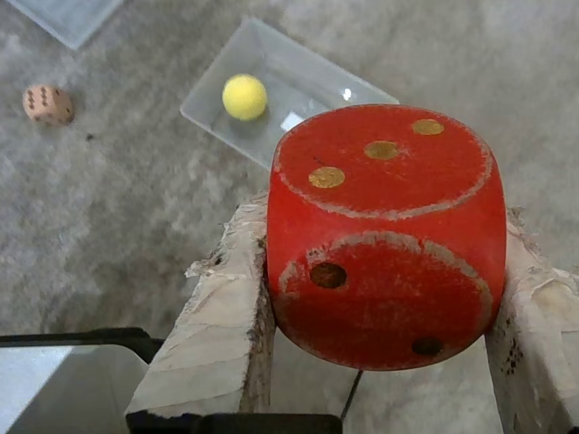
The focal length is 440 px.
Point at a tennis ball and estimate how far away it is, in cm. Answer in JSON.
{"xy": [243, 95], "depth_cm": 64.7}
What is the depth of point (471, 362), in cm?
62.3
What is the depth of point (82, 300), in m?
0.673
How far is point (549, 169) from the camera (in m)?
0.662
